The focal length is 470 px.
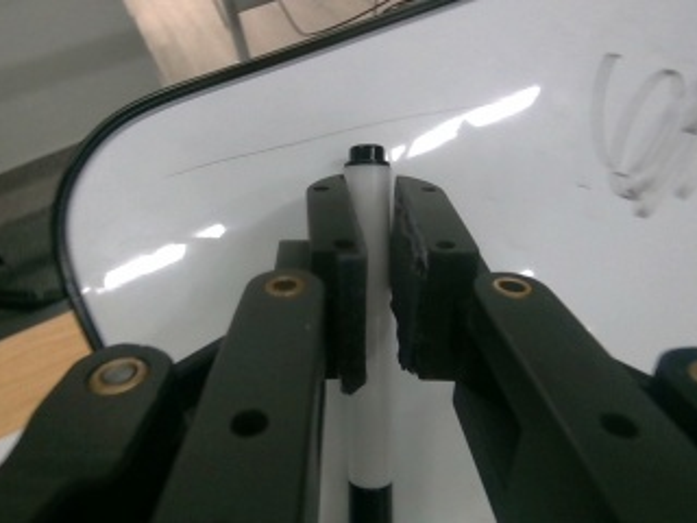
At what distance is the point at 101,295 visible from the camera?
0.346 feet

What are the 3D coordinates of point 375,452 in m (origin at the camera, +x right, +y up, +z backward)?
(0.006, -0.042, -0.105)

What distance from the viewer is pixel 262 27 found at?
1.712 meters

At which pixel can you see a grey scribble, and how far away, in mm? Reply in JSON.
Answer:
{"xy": [695, 120], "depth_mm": 137}

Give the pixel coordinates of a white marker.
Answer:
[369,219]

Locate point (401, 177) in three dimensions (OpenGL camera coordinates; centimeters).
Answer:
(1.2, 1.8, -10.4)

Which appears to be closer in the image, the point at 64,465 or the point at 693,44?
the point at 64,465

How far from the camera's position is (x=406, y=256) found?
9.2 cm

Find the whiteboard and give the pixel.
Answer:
(552, 284)

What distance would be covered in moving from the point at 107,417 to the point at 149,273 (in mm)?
57

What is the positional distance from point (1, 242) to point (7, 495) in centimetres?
165.1

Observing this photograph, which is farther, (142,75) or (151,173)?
(142,75)

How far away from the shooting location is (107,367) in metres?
0.064

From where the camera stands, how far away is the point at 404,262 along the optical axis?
0.306 ft

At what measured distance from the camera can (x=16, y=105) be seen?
4.220 feet

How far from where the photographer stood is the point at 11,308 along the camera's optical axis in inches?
45.62

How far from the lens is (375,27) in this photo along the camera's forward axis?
11.9 centimetres

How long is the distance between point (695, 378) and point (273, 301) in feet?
0.194

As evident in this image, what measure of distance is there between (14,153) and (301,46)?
163.9 centimetres
